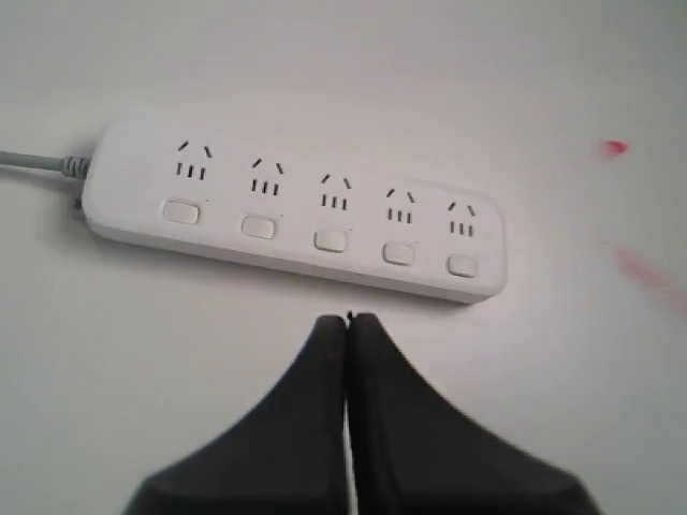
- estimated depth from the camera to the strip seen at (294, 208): 29.5 cm
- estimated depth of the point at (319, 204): 29.9 cm
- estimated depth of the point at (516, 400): 32.1 cm
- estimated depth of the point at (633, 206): 39.6 cm
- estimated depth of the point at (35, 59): 31.1 cm
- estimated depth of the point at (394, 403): 7.9 cm
